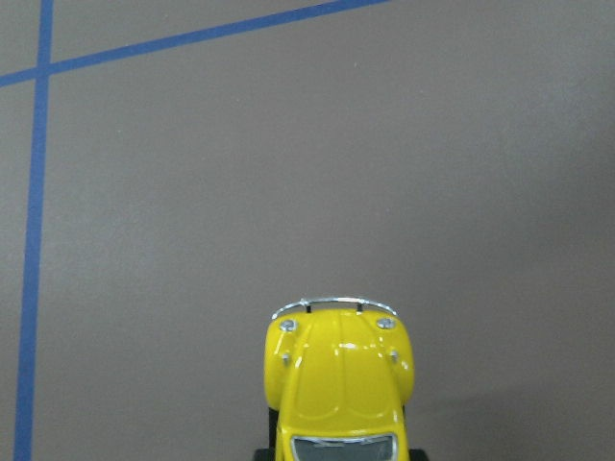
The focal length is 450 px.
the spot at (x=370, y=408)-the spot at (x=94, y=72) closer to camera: the spot at (x=370, y=408)
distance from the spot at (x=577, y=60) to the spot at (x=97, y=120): 308 mm
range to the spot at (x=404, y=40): 292 mm
